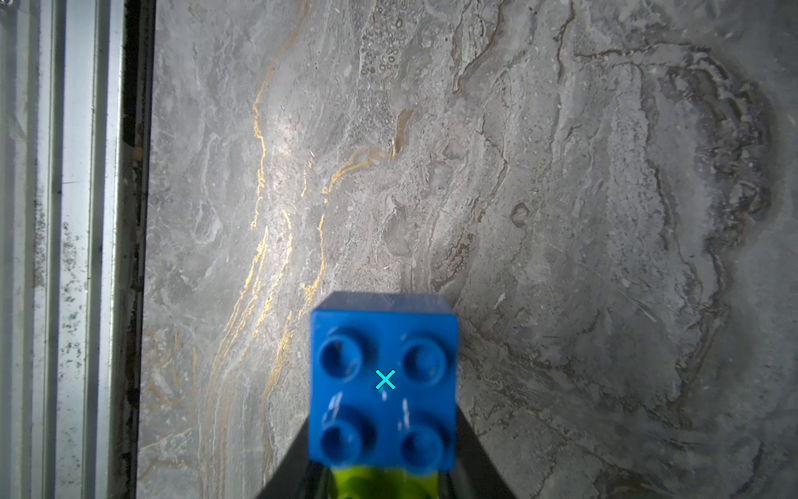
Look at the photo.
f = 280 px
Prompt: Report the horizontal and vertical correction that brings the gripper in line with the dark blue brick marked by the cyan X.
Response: left by 0.1cm, up by 3.6cm

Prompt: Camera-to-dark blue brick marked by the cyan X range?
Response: approximately 6.1cm

